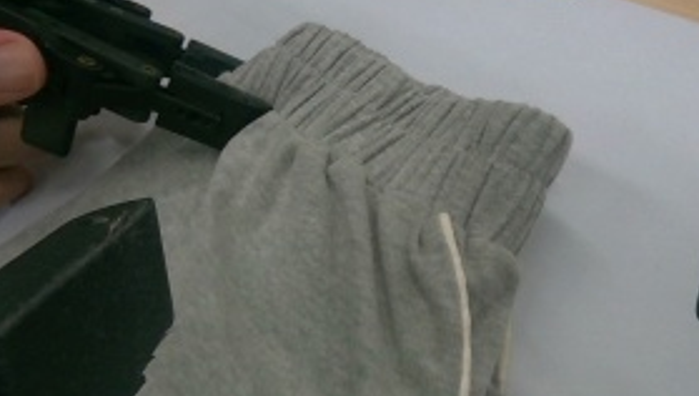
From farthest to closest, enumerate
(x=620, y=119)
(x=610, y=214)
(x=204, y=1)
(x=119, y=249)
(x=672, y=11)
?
(x=204, y=1)
(x=672, y=11)
(x=620, y=119)
(x=610, y=214)
(x=119, y=249)

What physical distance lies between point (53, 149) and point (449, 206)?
0.500ft

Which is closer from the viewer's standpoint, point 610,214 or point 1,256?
point 610,214

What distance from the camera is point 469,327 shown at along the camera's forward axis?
0.140m

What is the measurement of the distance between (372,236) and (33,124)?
5.42 inches

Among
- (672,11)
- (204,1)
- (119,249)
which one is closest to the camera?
(119,249)

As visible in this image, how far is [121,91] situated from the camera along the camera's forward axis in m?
0.199

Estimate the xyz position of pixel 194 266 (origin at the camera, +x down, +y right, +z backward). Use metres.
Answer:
(0.023, -0.050, -0.181)

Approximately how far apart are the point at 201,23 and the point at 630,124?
9.35 inches

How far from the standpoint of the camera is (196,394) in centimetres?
15.2

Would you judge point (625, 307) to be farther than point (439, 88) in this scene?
No

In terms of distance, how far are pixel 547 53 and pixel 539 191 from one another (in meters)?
0.118

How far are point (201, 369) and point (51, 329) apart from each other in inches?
3.93

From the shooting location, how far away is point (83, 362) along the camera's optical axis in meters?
0.068

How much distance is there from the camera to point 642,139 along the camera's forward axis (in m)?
0.209

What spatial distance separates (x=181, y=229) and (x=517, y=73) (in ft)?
0.524

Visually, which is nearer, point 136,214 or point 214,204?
point 136,214

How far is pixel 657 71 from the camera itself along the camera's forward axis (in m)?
0.230

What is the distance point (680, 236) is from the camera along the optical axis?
7.08 inches

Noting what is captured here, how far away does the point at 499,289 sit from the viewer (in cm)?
14.8

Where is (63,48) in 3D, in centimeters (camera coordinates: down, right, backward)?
(-4.9, -9.3, -19.0)

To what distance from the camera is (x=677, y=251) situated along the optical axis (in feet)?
0.580

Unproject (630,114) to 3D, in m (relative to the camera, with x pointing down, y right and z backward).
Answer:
(-0.035, 0.116, -0.218)
